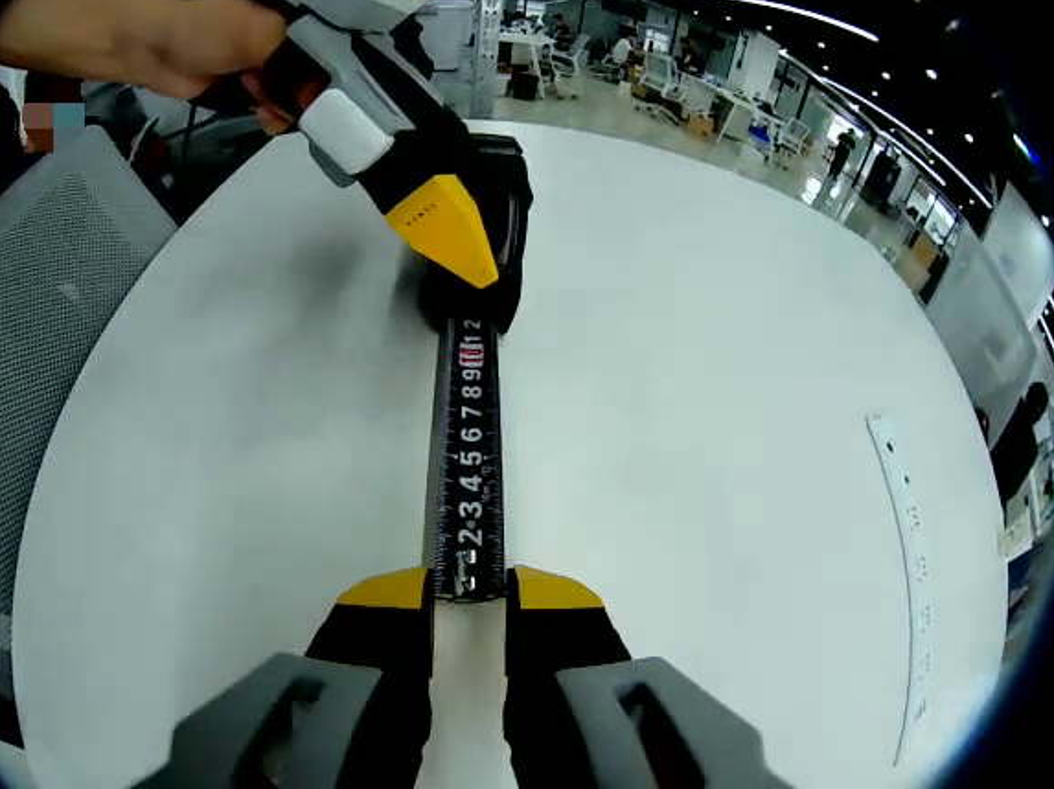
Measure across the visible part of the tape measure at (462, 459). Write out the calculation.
Physical size ≈ 2.5 cm
Opposite edges: (431, 459), (501, 459)
Size in pixels = 501 - 431 = 70 px
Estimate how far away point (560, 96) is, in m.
3.125
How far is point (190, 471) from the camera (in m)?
0.135
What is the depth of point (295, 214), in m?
0.274
